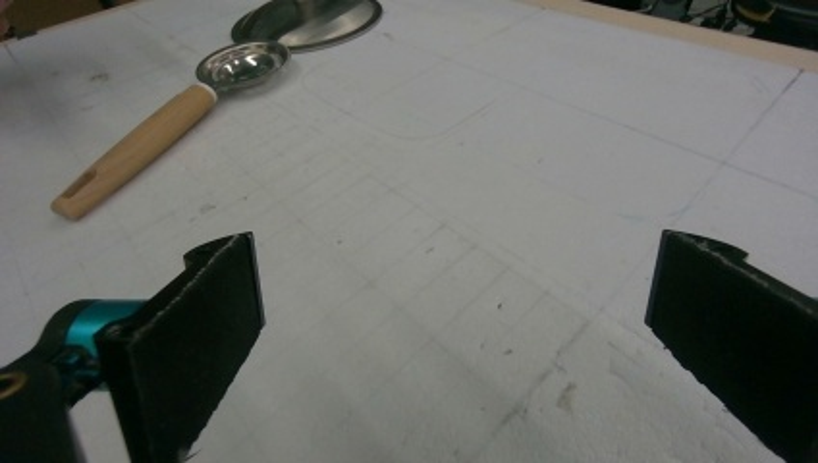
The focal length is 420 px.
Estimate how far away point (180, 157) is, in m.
0.269
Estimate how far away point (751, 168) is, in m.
0.214
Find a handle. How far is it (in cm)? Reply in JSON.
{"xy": [155, 136], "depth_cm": 26.3}
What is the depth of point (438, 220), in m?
0.209
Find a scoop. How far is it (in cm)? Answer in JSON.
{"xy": [245, 62], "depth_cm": 33.4}
